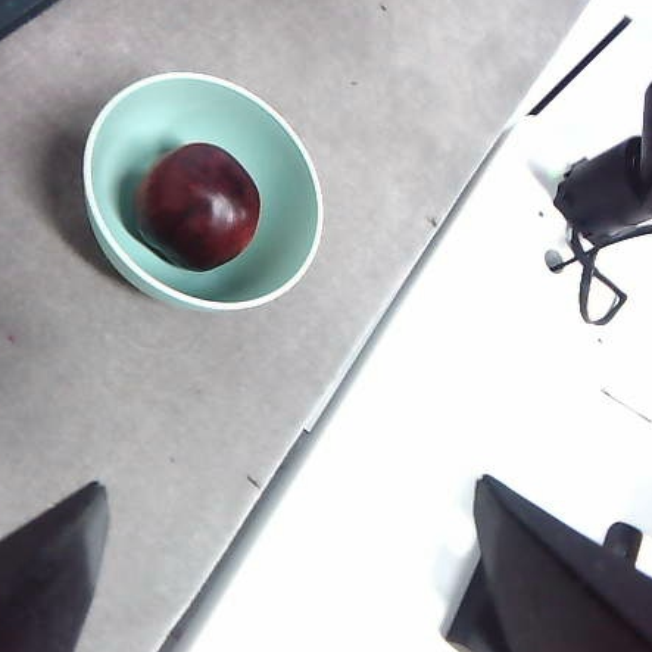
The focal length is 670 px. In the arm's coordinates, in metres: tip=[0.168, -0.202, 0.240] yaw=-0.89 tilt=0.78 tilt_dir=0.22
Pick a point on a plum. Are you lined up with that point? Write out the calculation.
Plum: pixel (197, 205)
Going straight down, the gripper lands at: (108, 535)
Offset right in the picture ≈ 0.019 m
Offset up in the picture ≈ 0.148 m
Picture right, in the arm's axes = (cos(yaw), sin(yaw)) = (cos(-0.89), sin(-0.89)) = (0.629, -0.777)
Picture up, in the arm's axes = (-sin(yaw), cos(yaw)) = (0.777, 0.629)
Move = offset right × picture right + offset up × picture up = 0.019 × (0.629, -0.777) + 0.148 × (0.777, 0.629) = (0.127, 0.078) m
Goal = tip + move = (0.168, -0.202) + (0.127, 0.078) = (0.295, -0.124) m
Length of the move = √(0.127² + 0.078²) = 0.149 m
Lined up (within 0.02 m)? 0.149 ≥ 0.02, so no
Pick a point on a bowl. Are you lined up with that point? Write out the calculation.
Bowl: pixel (292, 264)
Going straight down, the gripper lands at: (108, 535)
Offset right in the picture ≈ 0.073 m
Offset up in the picture ≈ 0.134 m
Picture right, in the arm's axes = (cos(yaw), sin(yaw)) = (cos(-0.89), sin(-0.89)) = (0.629, -0.777)
Picture up, in the arm's axes = (-sin(yaw), cos(yaw)) = (0.777, 0.629)
Move = offset right × picture right + offset up × picture up = 0.073 × (0.629, -0.777) + 0.134 × (0.777, 0.629) = (0.150, 0.028) m
Goal = tip + move = (0.168, -0.202) + (0.150, 0.028) = (0.318, -0.174) m
Length of the move = √(0.150² + 0.028²) = 0.153 m
Lined up (within 0.02 m)? 0.153 ≥ 0.02, so no
